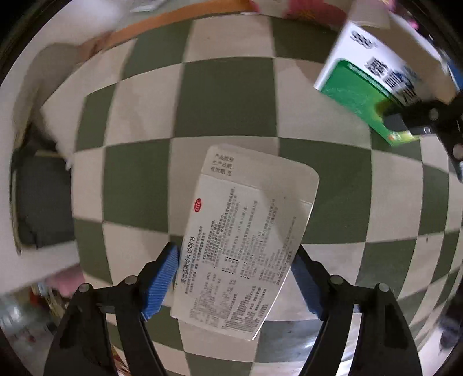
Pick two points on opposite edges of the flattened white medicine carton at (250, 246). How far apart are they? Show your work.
Physical size ≈ 6.4 cm
Edge pixels: (185, 228), (294, 258)
Size in pixels = √((294 - 185)² + (258 - 228)²) = 113 px
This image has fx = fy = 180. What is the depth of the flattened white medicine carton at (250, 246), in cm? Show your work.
Depth = focal length × physical size / size in pixels = 180 × 6.4 / 113 = 10.2 cm
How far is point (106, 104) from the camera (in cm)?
11.9
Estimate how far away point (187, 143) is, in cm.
11.0
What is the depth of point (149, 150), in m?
0.11
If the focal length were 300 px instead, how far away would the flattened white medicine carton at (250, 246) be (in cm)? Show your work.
Depth = focal length × physical size / size in pixels = 300 × 6.4 / 113 = 17.0 cm
